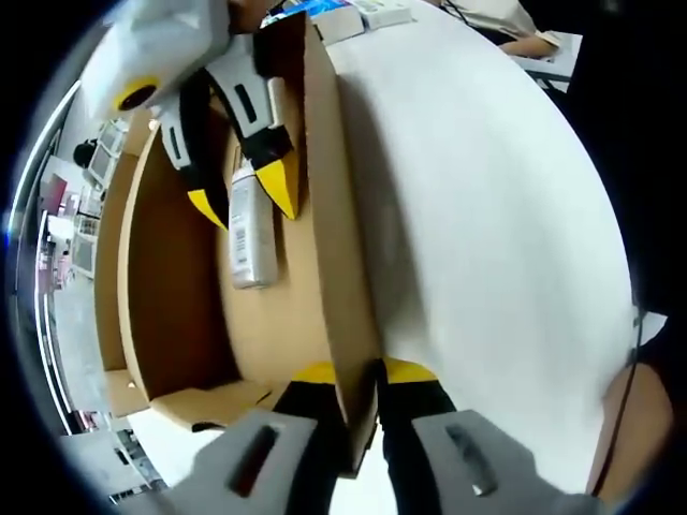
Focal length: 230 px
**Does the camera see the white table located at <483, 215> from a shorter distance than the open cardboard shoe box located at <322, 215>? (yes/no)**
no

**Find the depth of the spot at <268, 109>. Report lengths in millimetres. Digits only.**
99

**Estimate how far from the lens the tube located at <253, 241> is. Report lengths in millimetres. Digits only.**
141

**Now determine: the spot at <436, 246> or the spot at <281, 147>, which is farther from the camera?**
spot at <436, 246>

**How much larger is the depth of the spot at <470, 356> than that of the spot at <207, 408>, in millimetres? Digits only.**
34

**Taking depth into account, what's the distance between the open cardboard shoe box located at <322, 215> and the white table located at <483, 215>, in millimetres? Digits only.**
112

